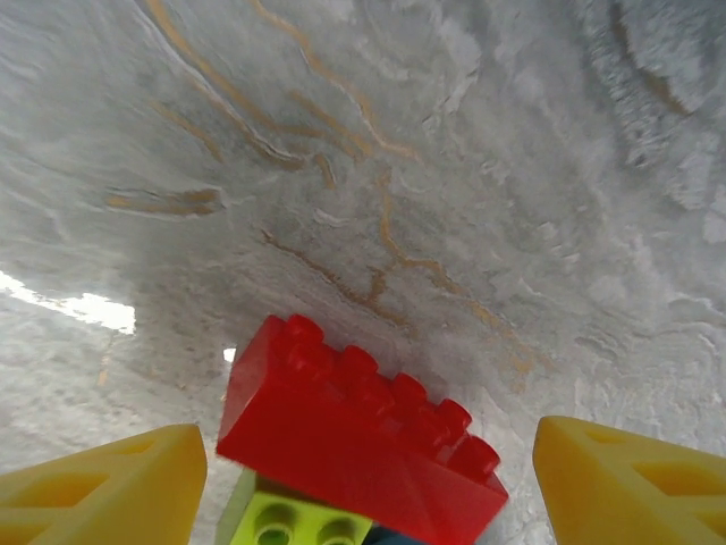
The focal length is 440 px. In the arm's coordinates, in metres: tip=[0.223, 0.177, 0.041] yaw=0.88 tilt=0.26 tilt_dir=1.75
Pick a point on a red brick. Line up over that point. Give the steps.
Red brick: pixel (352, 426)
Where the gripper would land: (369, 440)
Error right in the image ≈ -0.004 m
Error up in the image ≈ 0.006 m
Image right, in the arm's axes = (cos(yaw), sin(yaw)) = (cos(0.88), sin(0.88)) = (0.637, 0.771)
Image up, in the arm's axes = (-sin(yaw), cos(yaw)) = (-0.771, 0.637)
Move = error right × image right + error up × image up = -0.004 × (0.637, 0.771) + 0.006 × (-0.771, 0.637) = (-0.007, 0.001) m
Goal = tip + move = (0.223, 0.177) + (-0.007, 0.001) = (0.216, 0.178) m
Distance to move = √((-0.007)² + 0.001²) = 0.007 m
Lined up to begin with (within 0.02 m)? 0.007 < 0.02, so yes
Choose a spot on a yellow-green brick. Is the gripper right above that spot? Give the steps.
Yellow-green brick: pixel (289, 522)
Where the gripper would land: (369, 440)
Error right in the image ≈ -0.018 m
Error up in the image ≈ -0.025 m
Image right, in the arm's axes = (cos(yaw), sin(yaw)) = (cos(0.88), sin(0.88)) = (0.637, 0.771)
Image up, in the arm's axes = (-sin(yaw), cos(yaw)) = (-0.771, 0.637)
Move = error right × image right + error up × image up = -0.018 × (0.637, 0.771) + (-0.025) × (-0.771, 0.637) = (0.008, -0.030) m
Goal = tip + move = (0.223, 0.177) + (0.008, -0.030) = (0.231, 0.147) m
Distance to move = √(0.008² + (-0.030)²) = 0.031 m
Lined up (within 0.02 m)? 0.031 ≥ 0.02, so no
